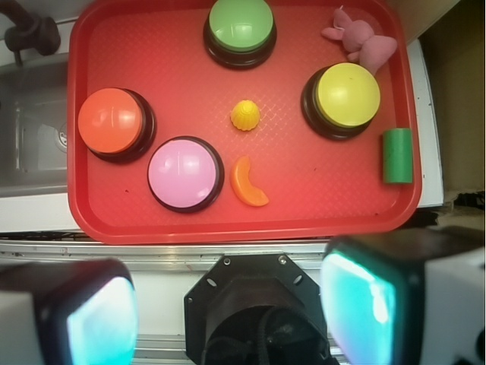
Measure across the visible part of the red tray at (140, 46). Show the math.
Physical span ≈ 40.8 cm
Opposite edges: (68, 122), (415, 122)
Span in the image = 415 - 68 = 347 px
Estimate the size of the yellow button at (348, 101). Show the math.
Physical span ≈ 7.1 cm
Opposite edges: (348, 63), (348, 127)
Span in the image = 127 - 63 = 64 px
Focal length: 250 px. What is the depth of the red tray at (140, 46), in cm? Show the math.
Depth = focal length · physical span / span in the image = 250 · 40.8 / 347 = 29.4 cm
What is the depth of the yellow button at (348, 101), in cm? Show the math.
Depth = focal length · physical span / span in the image = 250 · 7.1 / 64 = 27.7 cm
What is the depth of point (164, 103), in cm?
29.5
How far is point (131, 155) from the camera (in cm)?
28.0
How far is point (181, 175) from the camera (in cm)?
26.1
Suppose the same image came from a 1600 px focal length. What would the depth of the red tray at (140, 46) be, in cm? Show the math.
Depth = focal length · physical span / span in the image = 1600 · 40.8 / 347 = 188.1 cm
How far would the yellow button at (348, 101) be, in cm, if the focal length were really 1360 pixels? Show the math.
Depth = focal length · physical span / span in the image = 1360 · 7.1 / 64 = 150.9 cm
